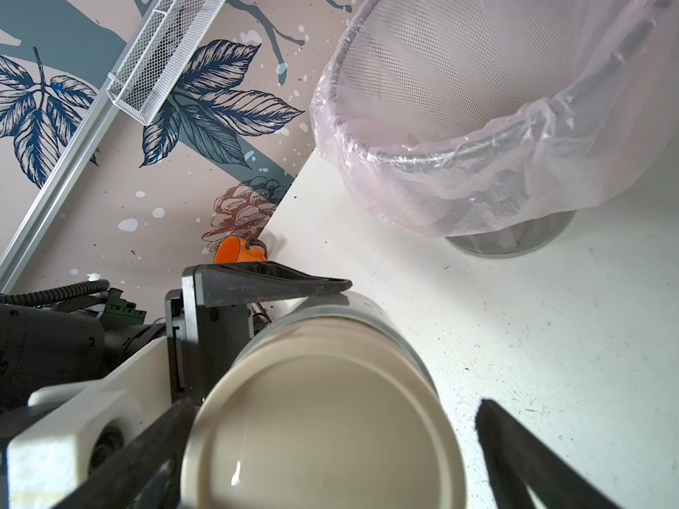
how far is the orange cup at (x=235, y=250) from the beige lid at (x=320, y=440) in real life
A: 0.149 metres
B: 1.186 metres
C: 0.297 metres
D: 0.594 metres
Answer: D
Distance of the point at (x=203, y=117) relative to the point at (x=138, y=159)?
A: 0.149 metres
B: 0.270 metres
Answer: A
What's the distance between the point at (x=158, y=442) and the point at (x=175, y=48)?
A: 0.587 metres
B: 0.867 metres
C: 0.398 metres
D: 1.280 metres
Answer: A
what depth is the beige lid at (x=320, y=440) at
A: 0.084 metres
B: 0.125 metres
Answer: A
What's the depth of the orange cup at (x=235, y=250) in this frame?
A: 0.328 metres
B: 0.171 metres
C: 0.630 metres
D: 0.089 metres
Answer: C
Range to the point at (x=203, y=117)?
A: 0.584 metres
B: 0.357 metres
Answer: A
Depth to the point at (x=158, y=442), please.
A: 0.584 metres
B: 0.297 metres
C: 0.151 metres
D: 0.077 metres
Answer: D
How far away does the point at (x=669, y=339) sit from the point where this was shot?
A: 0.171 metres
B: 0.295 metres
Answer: B
